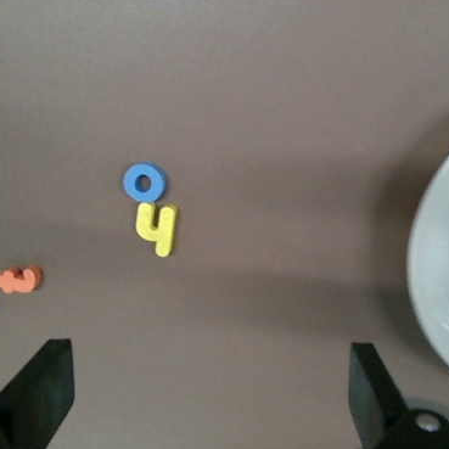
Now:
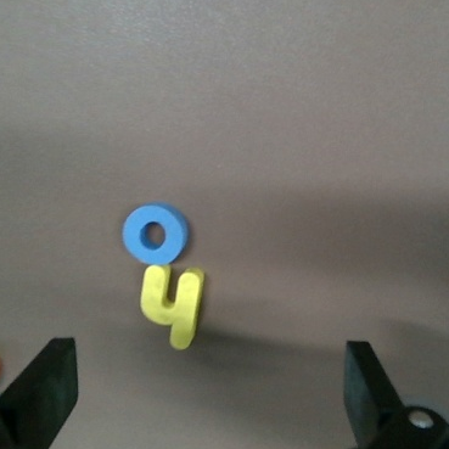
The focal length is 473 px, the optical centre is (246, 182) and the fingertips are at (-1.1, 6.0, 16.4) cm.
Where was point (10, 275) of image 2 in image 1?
[46, 212]
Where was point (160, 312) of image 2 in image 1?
[148, 232]
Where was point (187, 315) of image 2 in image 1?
[167, 235]
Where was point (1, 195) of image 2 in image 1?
[39, 158]
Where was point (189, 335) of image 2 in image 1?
[168, 247]
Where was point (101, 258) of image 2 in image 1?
[108, 199]
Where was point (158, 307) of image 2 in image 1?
[147, 229]
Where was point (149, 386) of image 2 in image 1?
[143, 281]
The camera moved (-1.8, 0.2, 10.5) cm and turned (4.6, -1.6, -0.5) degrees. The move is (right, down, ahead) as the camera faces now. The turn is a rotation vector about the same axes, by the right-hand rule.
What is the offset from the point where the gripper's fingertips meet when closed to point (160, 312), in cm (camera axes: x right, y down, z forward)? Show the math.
Same point in image 1: (148, 232)
Lens distortion: small
With the camera's turn undone = (148, 232) rotated by (-4.6, 1.6, 0.5) degrees = (160, 270)
Parallax in y = 270 − 312 = -42 px
Pixels from centre = 270 − 182 = 88 px
Depth = (focal length × move down − pixels from centre × move ahead) ÷ parallax = (473 × 0.2 − 88 × 10.5) ÷ (-42) = (94.6 − 924) ÷ (-42) = -829.4 ÷ (-42) = 19.7 cm
Right of the camera = (x − centre x) × depth ÷ focal length = (160 − 246) × 19.7 ÷ 473 = -3.6 cm
Down from the camera = (y − centre y) × depth ÷ focal length = (312 − 182) × 19.7 ÷ 473 = 5.4 cm
From the fingertips = (right, down, depth) − fingertips = (-3.6, 5.4, 19.7) − (-1.1, 6.0, 16.4) = (-2.5, -0.6, 3.3) cm
Would closing now pinch that exact spot? no
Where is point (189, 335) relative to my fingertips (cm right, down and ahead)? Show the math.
Same point in image 1: (168, 247)
Lens distortion: small
With the camera's turn undone = (168, 247) rotated by (-4.6, 1.6, 0.5) degrees = (180, 285)
Parallax in y = 285 − 335 = -50 px
Pixels from centre = 285 − 182 = 103 px
Depth = (focal length × move down − pixels from centre × move ahead) ÷ parallax = (473 × 0.2 − 103 × 10.5) ÷ (-50) = (94.6 − 1081.5) ÷ (-50) = -986.9 ÷ (-50) = 19.7 cm
Right of the camera = (x − centre x) × depth ÷ focal length = (189 − 246) × 19.7 ÷ 473 = -2.4 cm
Down from the camera = (y − centre y) × depth ÷ focal length = (335 − 182) × 19.7 ÷ 473 = 6.4 cm
From the fingertips = (right, down, depth) − fingertips = (-2.4, 6.4, 19.7) − (-1.1, 6.0, 16.4) = (-1.3, 0.4, 3.3) cm
Would closing now pinch that exact spot? no
